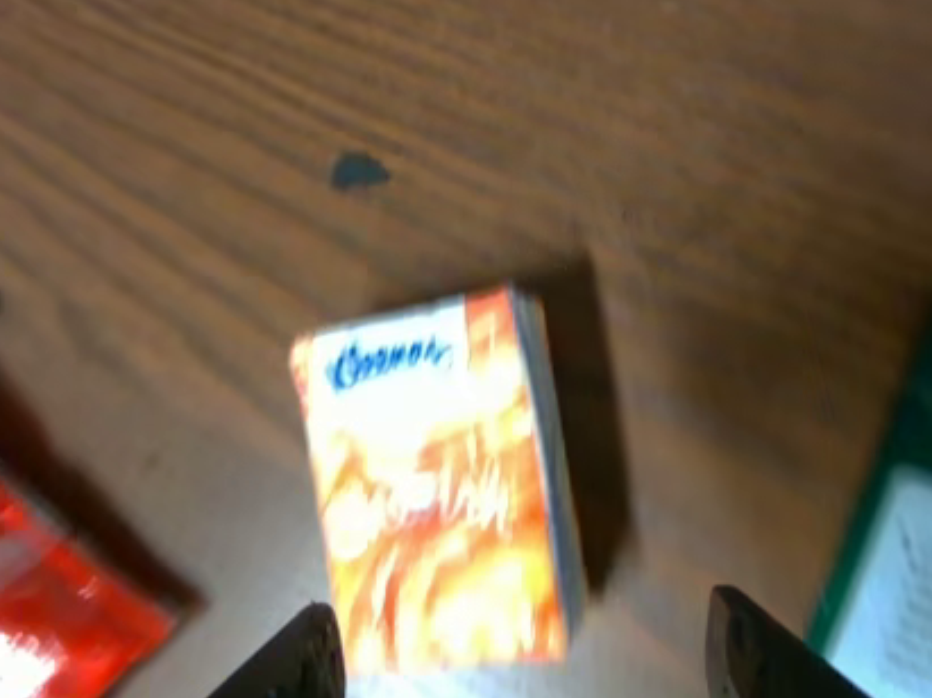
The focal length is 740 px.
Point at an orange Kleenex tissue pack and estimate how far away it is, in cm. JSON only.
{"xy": [425, 381], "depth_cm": 14.9}
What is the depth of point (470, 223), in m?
0.178
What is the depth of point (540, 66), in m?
0.174
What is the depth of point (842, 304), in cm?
15.6
